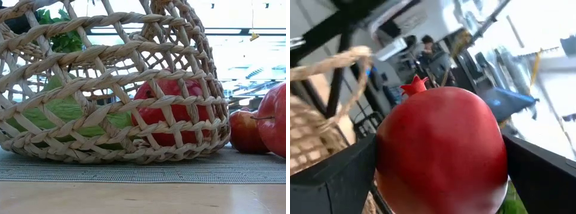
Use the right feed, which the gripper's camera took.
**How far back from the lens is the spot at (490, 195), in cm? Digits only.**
8.7

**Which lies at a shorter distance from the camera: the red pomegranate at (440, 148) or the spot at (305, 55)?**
red pomegranate at (440, 148)

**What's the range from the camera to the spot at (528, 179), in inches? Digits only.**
3.4

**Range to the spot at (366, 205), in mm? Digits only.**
291

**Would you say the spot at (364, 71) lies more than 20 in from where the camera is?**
no

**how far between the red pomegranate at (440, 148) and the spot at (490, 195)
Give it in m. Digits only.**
0.032

